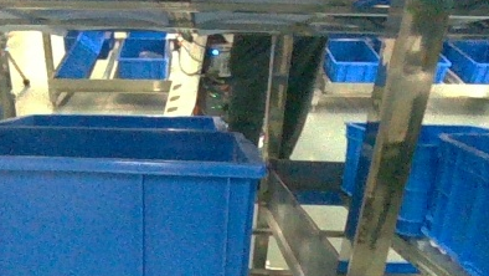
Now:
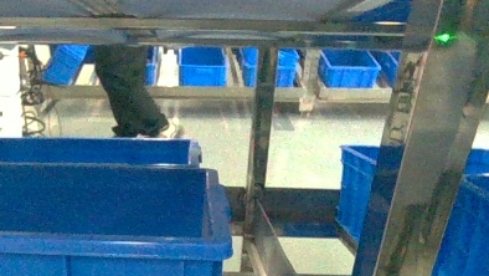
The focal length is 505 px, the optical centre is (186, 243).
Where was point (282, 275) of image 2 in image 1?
[296, 221]
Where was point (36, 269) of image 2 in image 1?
[119, 185]
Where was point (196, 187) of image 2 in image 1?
[225, 146]
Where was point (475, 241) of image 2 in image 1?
[454, 184]
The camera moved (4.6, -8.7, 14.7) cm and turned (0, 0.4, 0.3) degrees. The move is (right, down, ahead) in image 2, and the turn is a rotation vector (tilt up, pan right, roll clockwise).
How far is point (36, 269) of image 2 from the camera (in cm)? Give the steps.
In image 1: (119, 185)
Lens distortion: small
Corrected for the turn = (119, 185) rotated by (0, -0.4, -0.3) degrees = (115, 185)
Shift in y = 185 - 269 = -84 px
Pixels from centre = 185 - 243 = -58 px
Depth = (focal length * move down - pixels from centre * move ahead) / shift = (505 * (-8.7) - (-58) * 14.7) / (-84) = (-4393.5 - (-852.6)) / (-84) = -3540.9 / (-84) = 42.2 cm
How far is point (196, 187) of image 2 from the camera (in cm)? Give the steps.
In image 1: (225, 146)
Lens distortion: small
Corrected for the turn = (225, 146) rotated by (0, -0.4, -0.3) degrees = (221, 146)
Shift in y = 146 - 187 = -41 px
Pixels from centre = 146 - 243 = -97 px
Depth = (focal length * move down - pixels from centre * move ahead) / shift = (505 * (-8.7) - (-97) * 14.7) / (-41) = (-4393.5 - (-1425.9)) / (-41) = -2967.6 / (-41) = 72.4 cm
